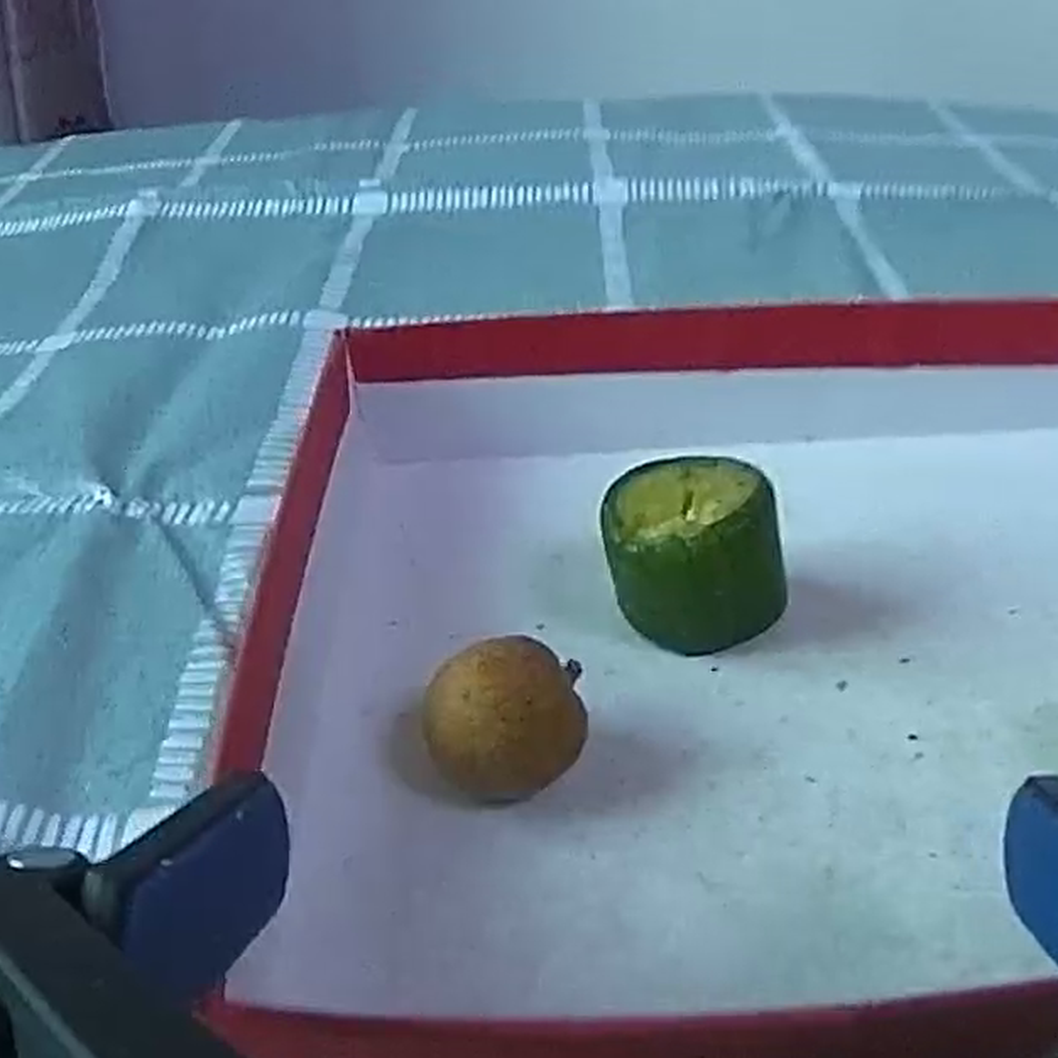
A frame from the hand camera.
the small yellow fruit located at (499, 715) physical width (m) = 0.026
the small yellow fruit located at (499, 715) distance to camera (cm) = 19.2
